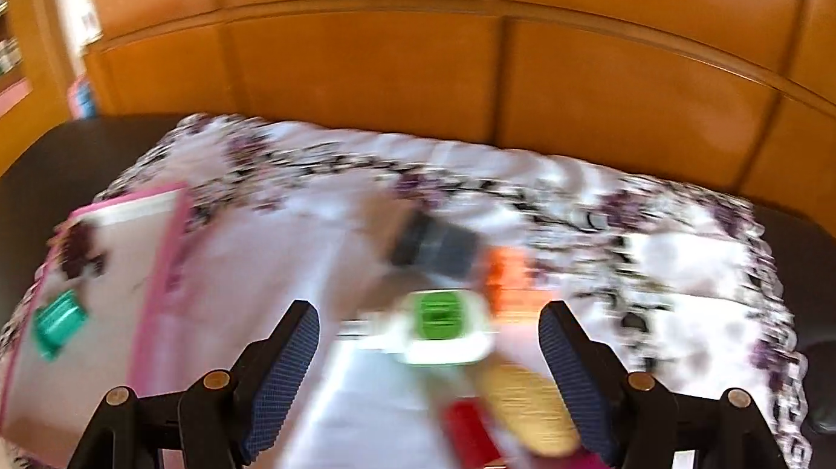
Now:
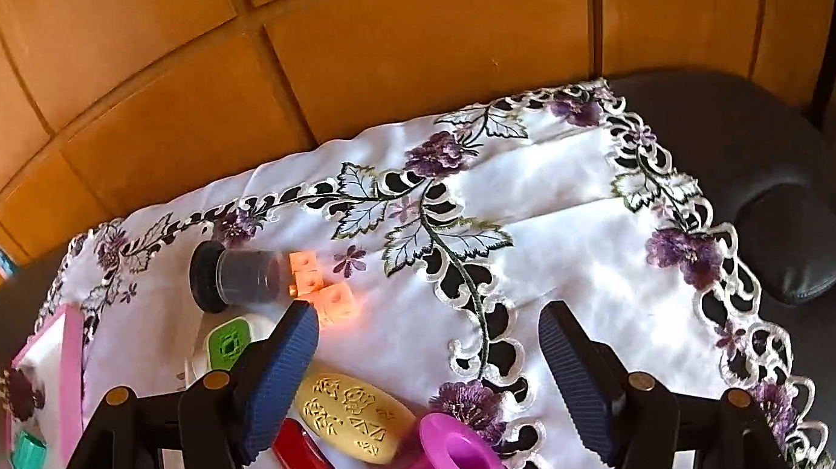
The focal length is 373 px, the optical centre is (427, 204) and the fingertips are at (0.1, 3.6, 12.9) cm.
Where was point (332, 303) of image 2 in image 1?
[529, 306]
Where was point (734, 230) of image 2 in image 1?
[803, 360]
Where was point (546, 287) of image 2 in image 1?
[683, 352]
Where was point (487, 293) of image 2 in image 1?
[644, 341]
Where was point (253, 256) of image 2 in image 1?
[471, 235]
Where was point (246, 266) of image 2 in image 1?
[463, 242]
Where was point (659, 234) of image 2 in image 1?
[759, 343]
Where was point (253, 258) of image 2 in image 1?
[471, 237]
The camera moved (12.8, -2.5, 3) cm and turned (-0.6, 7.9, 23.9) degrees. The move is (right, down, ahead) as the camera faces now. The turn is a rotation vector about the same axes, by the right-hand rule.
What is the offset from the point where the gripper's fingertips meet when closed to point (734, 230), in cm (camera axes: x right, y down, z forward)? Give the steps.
In image 1: (803, 360)
Lens distortion: too large to triangulate
Depth ≈ 21.1 cm
Right of the camera ≈ 23.3 cm
Down from the camera ≈ 2.0 cm
Offset = (right, down, depth) − fingertips = (23.3, 2.0, 21.1) − (0.1, 3.6, 12.9) = (23.2, -1.6, 8.2) cm
Between the fingers? no
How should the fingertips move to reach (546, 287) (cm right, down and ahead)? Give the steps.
In image 1: (683, 352)
Lens distortion: too large to triangulate
Depth ≈ 23.1 cm
Right of the camera ≈ 7.8 cm
Down from the camera ≈ 5.4 cm
Offset = (right, down, depth) − fingertips = (7.8, 5.4, 23.1) − (0.1, 3.6, 12.9) = (7.7, 1.8, 10.2) cm
Between the fingers? no
